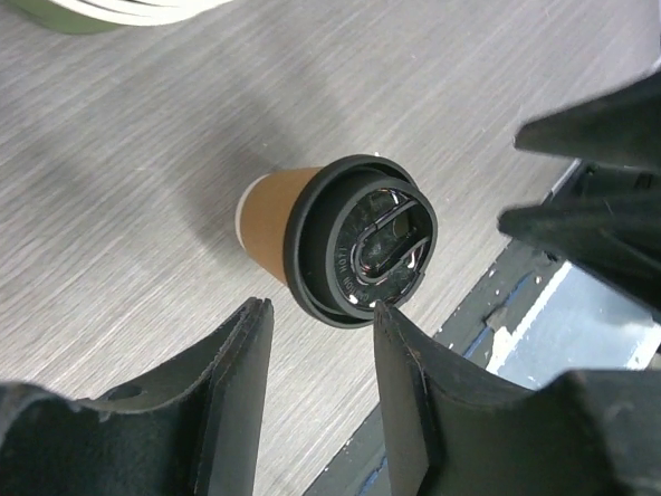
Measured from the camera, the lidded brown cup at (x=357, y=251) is 8.1 inches away.
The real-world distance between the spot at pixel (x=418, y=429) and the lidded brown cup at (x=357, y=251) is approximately 5.2 inches.
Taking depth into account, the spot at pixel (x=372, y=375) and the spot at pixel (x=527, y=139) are 10.0 inches apart.
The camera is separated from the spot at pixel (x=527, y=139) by 7.7 inches.
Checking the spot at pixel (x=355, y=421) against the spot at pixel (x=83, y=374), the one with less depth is the spot at pixel (x=83, y=374).
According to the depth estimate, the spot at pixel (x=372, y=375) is 15.2 inches from the camera.
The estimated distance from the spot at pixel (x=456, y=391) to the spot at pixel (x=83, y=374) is 9.3 inches.
